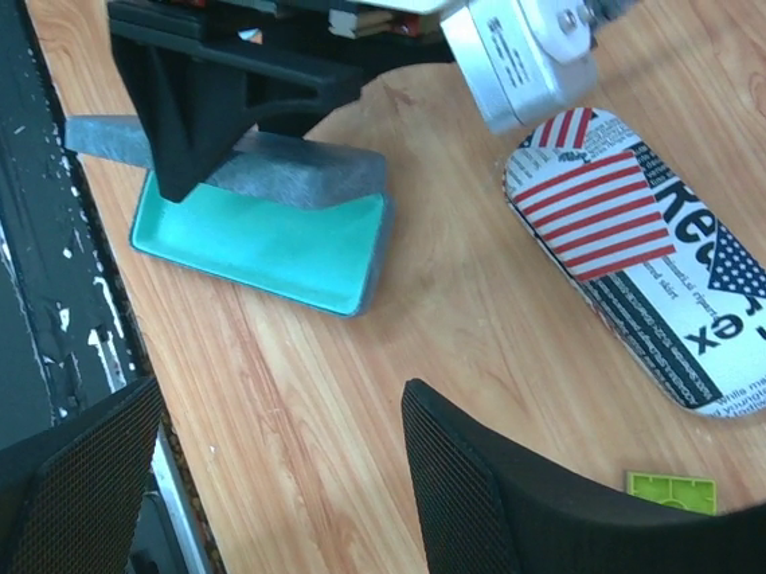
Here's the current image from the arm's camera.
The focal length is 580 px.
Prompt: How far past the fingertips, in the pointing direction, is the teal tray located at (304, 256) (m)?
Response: 0.148 meters

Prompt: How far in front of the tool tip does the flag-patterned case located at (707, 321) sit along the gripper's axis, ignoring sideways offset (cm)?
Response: 7.6 centimeters

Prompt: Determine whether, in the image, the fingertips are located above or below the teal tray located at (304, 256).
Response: below

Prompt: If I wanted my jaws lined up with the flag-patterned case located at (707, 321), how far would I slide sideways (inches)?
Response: 7.0 inches to the right

